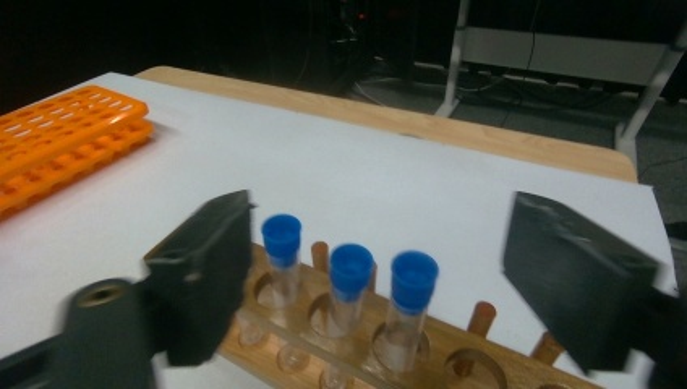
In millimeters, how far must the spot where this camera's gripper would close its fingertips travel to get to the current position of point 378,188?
240

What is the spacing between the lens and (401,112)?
512 millimetres

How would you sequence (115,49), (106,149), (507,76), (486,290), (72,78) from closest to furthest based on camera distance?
(486,290), (106,149), (72,78), (115,49), (507,76)

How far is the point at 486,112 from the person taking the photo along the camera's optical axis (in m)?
1.75

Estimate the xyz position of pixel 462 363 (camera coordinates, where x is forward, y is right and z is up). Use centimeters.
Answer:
(13.9, 4.8, -6.8)

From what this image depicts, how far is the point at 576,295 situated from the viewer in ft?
0.23

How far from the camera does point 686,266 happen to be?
1.00 meters

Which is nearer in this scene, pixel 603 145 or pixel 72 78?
pixel 72 78

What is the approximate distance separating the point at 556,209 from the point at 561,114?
1.96 m

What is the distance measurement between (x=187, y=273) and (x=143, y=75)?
2.402 ft

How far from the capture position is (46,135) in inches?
14.35

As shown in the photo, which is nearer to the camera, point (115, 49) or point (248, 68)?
point (115, 49)

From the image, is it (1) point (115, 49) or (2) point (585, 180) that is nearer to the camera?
(2) point (585, 180)

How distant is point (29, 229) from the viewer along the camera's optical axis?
1.069 feet

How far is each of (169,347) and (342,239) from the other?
0.24 meters

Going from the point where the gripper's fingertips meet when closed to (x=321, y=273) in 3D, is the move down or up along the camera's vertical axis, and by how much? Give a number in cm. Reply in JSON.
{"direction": "down", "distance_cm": 3.1}

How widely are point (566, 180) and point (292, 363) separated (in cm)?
31.1

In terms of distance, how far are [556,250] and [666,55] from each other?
66.13 inches

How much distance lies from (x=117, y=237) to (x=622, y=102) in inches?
86.92

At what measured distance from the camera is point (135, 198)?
354 mm

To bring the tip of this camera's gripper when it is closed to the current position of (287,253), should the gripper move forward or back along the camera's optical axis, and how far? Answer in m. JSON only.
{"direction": "forward", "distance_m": 0.031}

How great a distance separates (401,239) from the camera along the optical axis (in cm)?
29.9

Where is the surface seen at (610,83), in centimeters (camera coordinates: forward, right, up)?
(176.5, 135.0, 55.9)

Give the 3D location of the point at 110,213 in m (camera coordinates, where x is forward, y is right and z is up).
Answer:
(0.339, -0.224, -0.018)

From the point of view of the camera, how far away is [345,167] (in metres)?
0.38

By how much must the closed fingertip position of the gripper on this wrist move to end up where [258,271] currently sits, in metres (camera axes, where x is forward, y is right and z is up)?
(0.059, -0.050, -0.031)

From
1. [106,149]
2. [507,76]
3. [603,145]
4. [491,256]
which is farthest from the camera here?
[507,76]
